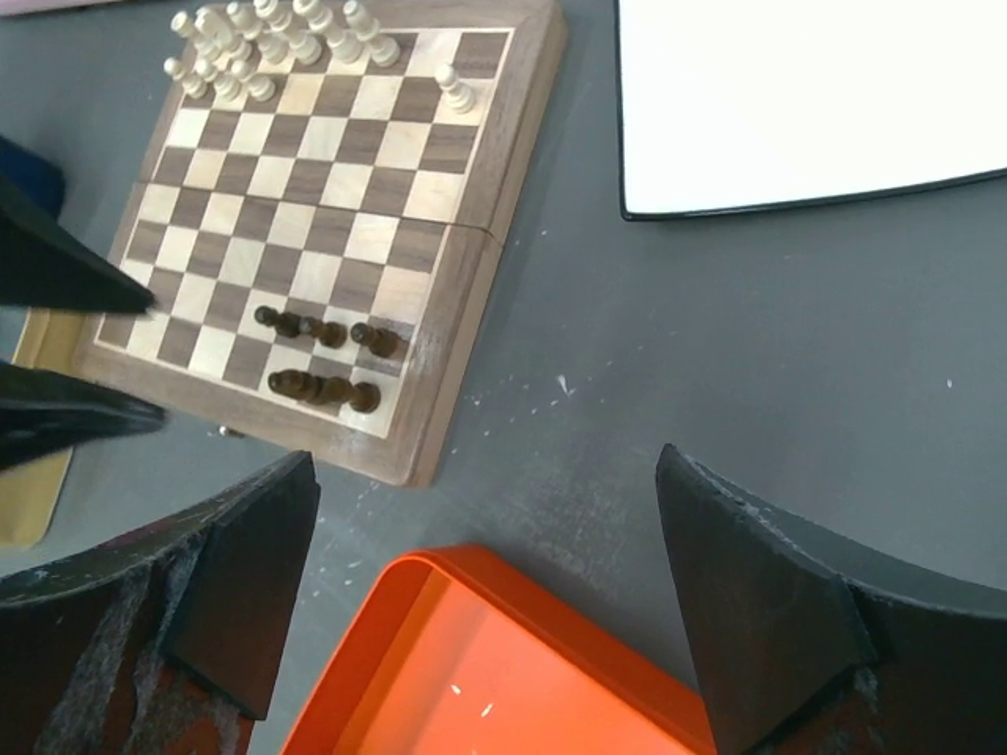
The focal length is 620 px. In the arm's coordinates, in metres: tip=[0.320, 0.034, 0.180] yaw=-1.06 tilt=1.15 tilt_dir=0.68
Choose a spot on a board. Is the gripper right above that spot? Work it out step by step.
Board: at (343, 200)
Spot straight below the gripper: (611, 503)
Error right in the picture: about -0.147 m
Error up in the picture: about 0.178 m
Picture right, in the arm's axes = (cos(yaw), sin(yaw)) = (cos(-1.06), sin(-1.06)) = (0.489, -0.872)
Picture up, in the arm's axes = (-sin(yaw), cos(yaw)) = (0.872, 0.489)
Move = error right * picture right + error up * picture up = -0.147 * (0.489, -0.872) + 0.178 * (0.872, 0.489) = (0.083, 0.215) m
New position = tip + move = (0.320, 0.034) + (0.083, 0.215) = (0.403, 0.249) m
Distance to move = sqrt(0.083^2 + 0.215^2) = 0.230 m
Lined up (within 0.02 m)? 0.230 >= 0.02, so no
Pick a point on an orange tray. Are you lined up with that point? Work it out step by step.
Orange tray: at (460, 659)
Spot straight below the gripper: (611, 503)
Error right in the picture: about -0.080 m
Error up in the picture: about -0.077 m
Picture right, in the arm's axes = (cos(yaw), sin(yaw)) = (cos(-1.06), sin(-1.06)) = (0.489, -0.872)
Picture up, in the arm's axes = (-sin(yaw), cos(yaw)) = (0.872, 0.489)
Move = error right * picture right + error up * picture up = -0.080 * (0.489, -0.872) + (-0.077) * (0.872, 0.489) = (-0.106, 0.032) m
New position = tip + move = (0.320, 0.034) + (-0.106, 0.032) = (0.214, 0.066) m
Distance to move = sqrt((-0.106)^2 + 0.032^2) = 0.111 m
Lined up (within 0.02 m)? 0.111 >= 0.02, so no
